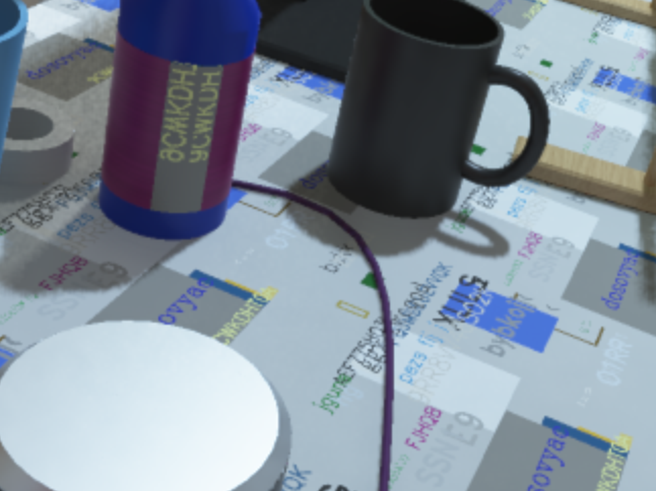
Measured from the camera, the mug at x=423, y=104 is 56.2 cm away.
Along the camera's viewing axis, the bottle at x=179, y=76 is 49.5 cm out.
The actual distance between the point at x=214, y=59 and the bottle at x=179, y=76 is close to 1.6 cm.
The real-world distance between the point at x=403, y=41 and the mug at x=423, y=104 is approximately 3.3 cm.
The estimated distance from the point at x=425, y=45 to the point at x=504, y=199 is 12.4 cm.
In camera coordinates, the point at x=90, y=112 has a depth of 62.6 cm.
From the look of it, the point at x=425, y=45 is 54.5 cm from the camera.
In this image, the depth of the point at x=120, y=222 is roughly 54.1 cm.
